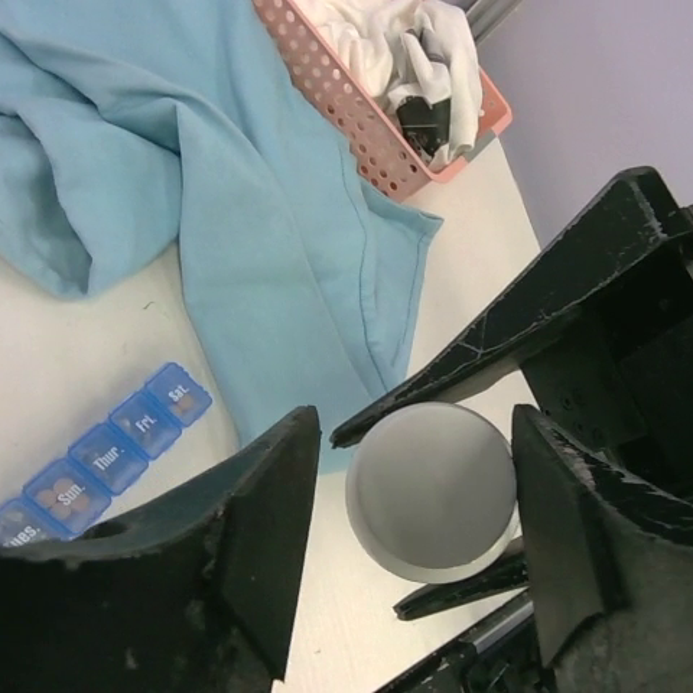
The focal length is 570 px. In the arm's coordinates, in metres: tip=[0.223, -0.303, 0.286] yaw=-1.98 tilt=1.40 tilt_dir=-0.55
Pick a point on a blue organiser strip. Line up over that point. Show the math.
Blue organiser strip: pixel (68, 497)
Where the gripper would land: (412, 418)
Offset right in the image ≈ -0.041 m
Offset up in the image ≈ 0.016 m (measured parallel to the ground, though from here the point appears below the landing spot)
Image right, in the arm's axes = (cos(yaw), sin(yaw)) = (cos(-1.98), sin(-1.98)) = (-0.398, -0.917)
Image up, in the arm's axes = (-sin(yaw), cos(yaw)) = (0.917, -0.398)
Move = offset right × image right + offset up × image up = -0.041 × (-0.398, -0.917) + 0.016 × (0.917, -0.398) = (0.031, 0.031) m
Goal = tip + move = (0.223, -0.303) + (0.031, 0.031) = (0.254, -0.272) m
Length of the move = √(0.031² + 0.031²) = 0.044 m
Lined up before moving (within 0.02 m)? 0.044 ≥ 0.02, so no
